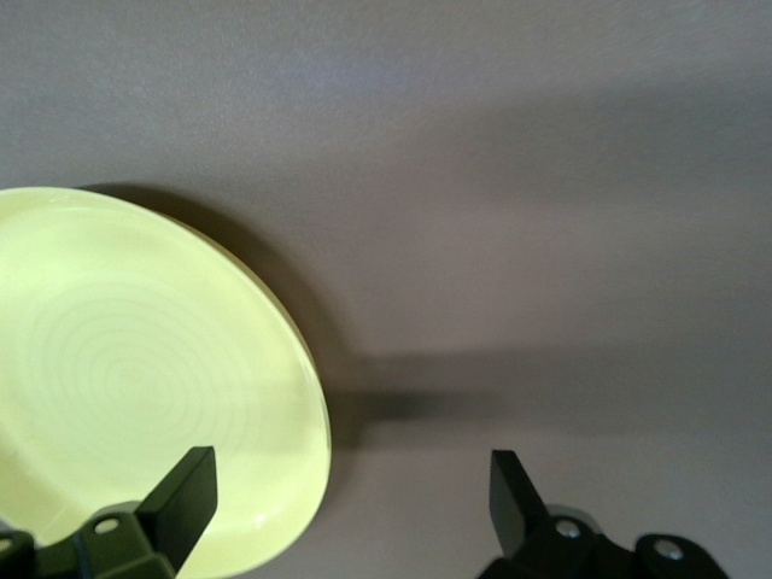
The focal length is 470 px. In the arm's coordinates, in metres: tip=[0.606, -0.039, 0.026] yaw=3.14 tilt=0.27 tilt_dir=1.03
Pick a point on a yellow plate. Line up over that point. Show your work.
Yellow plate: pixel (133, 386)
Spot straight below the gripper: (372, 412)
Gap right in the image ≈ -0.104 m
Gap up in the image ≈ 0.007 m
Image right, in the arm's axes = (cos(yaw), sin(yaw)) = (cos(3.14), sin(3.14)) = (-1.000, 0.002)
Image up, in the arm's axes = (-sin(yaw), cos(yaw)) = (-0.002, -1.000)
Move = gap right × image right + gap up × image up = -0.104 × (-1.000, 0.002) + 0.007 × (-0.002, -1.000) = (0.104, -0.007) m
Target = tip + move = (0.606, -0.039) + (0.104, -0.007) = (0.710, -0.046) m
Length of the move = √(0.104² + (-0.007)²) = 0.104 m
Lined up before moving (within 0.02 m)? 0.104 ≥ 0.02, so no
